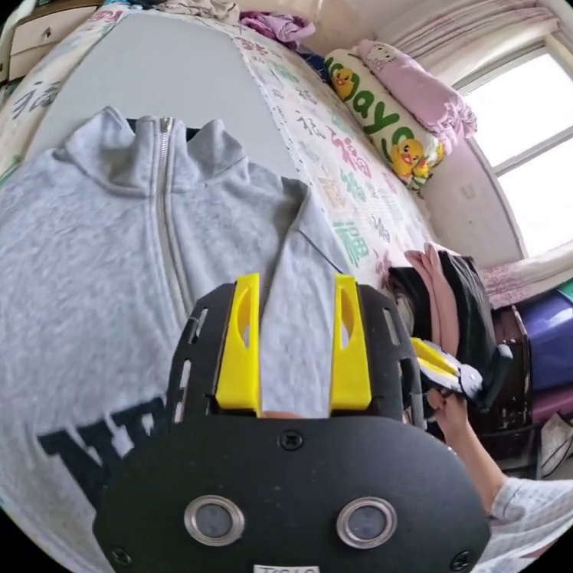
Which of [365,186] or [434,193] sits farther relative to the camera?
[434,193]

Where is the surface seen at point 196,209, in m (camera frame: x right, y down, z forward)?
(-0.108, -0.090, 0.233)

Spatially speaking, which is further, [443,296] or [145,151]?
[443,296]

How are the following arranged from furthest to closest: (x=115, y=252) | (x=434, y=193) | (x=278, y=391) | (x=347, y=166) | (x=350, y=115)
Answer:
(x=434, y=193)
(x=350, y=115)
(x=347, y=166)
(x=278, y=391)
(x=115, y=252)

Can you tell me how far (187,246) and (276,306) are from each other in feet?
0.419

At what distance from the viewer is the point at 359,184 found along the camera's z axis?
1.965ft

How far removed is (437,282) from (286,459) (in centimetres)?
55.4

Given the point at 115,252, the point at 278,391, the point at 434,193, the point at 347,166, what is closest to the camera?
the point at 115,252

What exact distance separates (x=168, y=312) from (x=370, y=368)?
0.613 ft

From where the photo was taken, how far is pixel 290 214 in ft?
1.076

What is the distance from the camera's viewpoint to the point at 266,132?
384 mm

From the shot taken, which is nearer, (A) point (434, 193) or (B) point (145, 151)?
(B) point (145, 151)

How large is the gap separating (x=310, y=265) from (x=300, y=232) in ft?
0.178

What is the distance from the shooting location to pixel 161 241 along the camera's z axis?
0.203 m

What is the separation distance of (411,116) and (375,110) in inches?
7.73

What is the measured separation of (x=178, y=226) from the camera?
0.708 feet

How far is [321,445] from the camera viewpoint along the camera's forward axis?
0.153 ft

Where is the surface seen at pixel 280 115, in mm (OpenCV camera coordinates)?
(-20, -456, 465)

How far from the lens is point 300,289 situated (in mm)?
298

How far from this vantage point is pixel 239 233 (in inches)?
10.37

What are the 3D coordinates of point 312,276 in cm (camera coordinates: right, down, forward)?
(3.8, -1.5, 31.6)

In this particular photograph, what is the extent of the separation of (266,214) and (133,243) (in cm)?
18.1

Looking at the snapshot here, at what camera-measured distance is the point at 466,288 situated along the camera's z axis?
420mm
